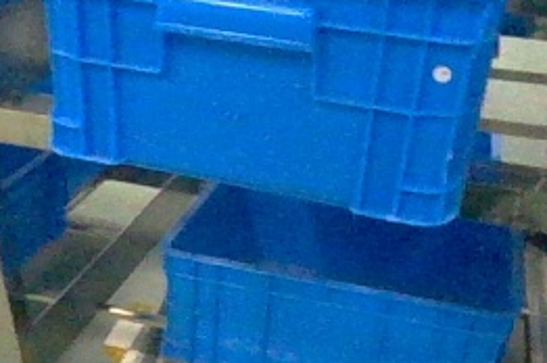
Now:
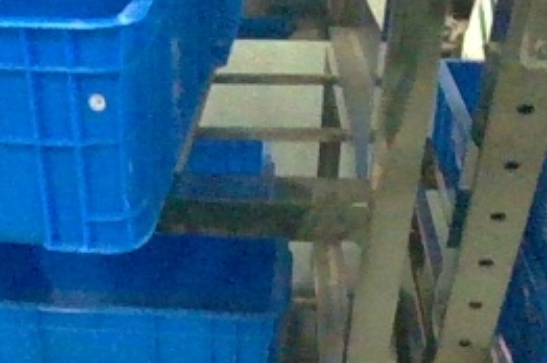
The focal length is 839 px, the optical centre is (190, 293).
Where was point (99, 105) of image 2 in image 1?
[443, 76]
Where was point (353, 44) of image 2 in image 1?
out of view
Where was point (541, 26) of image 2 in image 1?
out of view
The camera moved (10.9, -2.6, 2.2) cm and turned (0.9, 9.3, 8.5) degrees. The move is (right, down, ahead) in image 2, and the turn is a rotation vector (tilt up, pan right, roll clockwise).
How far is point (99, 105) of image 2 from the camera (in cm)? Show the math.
Match in image 1: (443, 76)
Lens distortion: small
Without the rotation = (443, 76) rotated by (-0.9, -9.3, -8.5) degrees = (268, 73)
Disparity in x = 268 − 99 = 169 px
Pixels from centre = 268 − 190 = 78 px
Depth = (focal length × move right − pixels from centre × move ahead) ÷ disparity = (839 × 10.9 − 78 × 2.2) ÷ 169 = (9145.1 − 171.6) ÷ 169 = 8973.5 ÷ 169 = 53.1 cm
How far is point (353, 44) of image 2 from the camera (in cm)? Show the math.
Match in image 1: out of view, so can't triangulate
Depth by eye ≈ 114.5 cm
